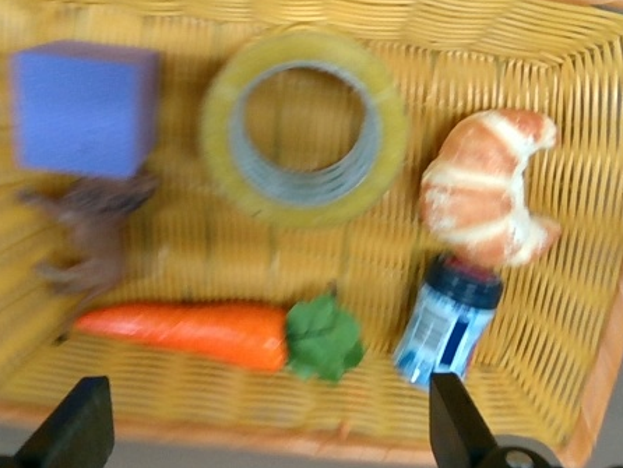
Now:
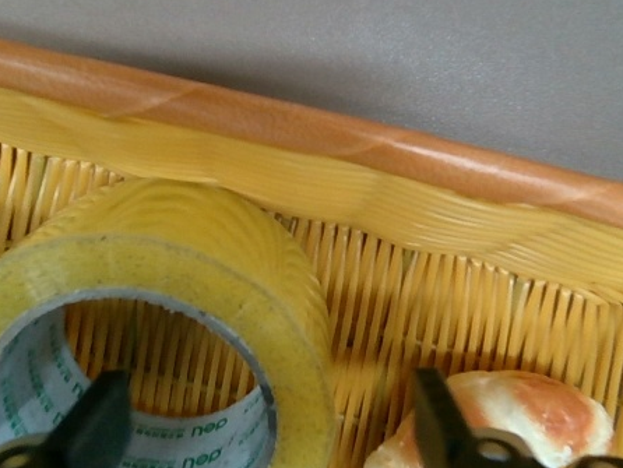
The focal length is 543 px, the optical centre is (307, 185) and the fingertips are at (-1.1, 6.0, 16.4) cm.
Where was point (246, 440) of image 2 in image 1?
[359, 159]
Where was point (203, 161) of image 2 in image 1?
[324, 1]
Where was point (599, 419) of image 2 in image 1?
[548, 123]
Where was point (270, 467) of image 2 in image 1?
[379, 153]
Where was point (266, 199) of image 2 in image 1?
[354, 26]
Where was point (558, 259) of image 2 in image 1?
[515, 33]
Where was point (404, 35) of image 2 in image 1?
out of view
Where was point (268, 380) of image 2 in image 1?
[373, 102]
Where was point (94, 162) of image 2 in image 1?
[253, 21]
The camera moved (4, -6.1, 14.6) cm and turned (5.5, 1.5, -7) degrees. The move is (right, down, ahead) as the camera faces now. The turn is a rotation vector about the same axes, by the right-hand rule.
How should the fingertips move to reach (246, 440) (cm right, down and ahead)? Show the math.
Match in image 1: (359, 159)
Lens distortion: small
Without the rotation = (359, 159) rotated by (-5.5, -1.5, 7) degrees = (344, 217)
Shift in y = 217 - 440 = -223 px
Pixels from centre = 217 - 185 = 32 px
Depth = (focal length × move down - pixels from centre × move ahead) / shift = (543 × (-6.1) - 32 × 14.6) / (-223) = (-3312.3 - 467.2) / (-223) = -3779.5 / (-223) = 16.9 cm
Right of the camera = (x - centre x) × depth / focal length = (246 - 307) × 16.9 / 543 = -1.9 cm
Down from the camera = (y - centre y) × depth / focal length = (440 - 185) × 16.9 / 543 = 7.9 cm
Offset = (right, down, depth) - fingertips = (-1.9, 7.9, 16.9) - (-1.1, 6.0, 16.4) = (-0.8, 1.9, 0.5) cm
Between the fingers? no
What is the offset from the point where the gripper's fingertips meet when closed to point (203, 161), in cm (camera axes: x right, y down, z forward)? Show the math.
Match in image 1: (324, 1)
Lens distortion: small
Without the rotation = (324, 1) rotated by (-5.5, -1.5, 7) degrees = (328, 60)
Shift in x = 328 - 203 = 125 px
Pixels from centre = 328 - 307 = 21 px
Depth = (focal length × move right - pixels from centre × move ahead) / shift = (543 × 4 - 21 × 14.6) / 125 = (2172 - 306.6) / 125 = 1865.4 / 125 = 14.9 cm
Right of the camera = (x - centre x) × depth / focal length = (203 - 307) × 14.9 / 543 = -2.9 cm
Down from the camera = (y - centre y) × depth / focal length = (161 - 185) × 14.9 / 543 = -0.7 cm
Offset = (right, down, depth) - fingertips = (-2.9, -0.7, 14.9) - (-1.1, 6.0, 16.4) = (-1.8, -6.7, -1.5) cm
Between the fingers? no
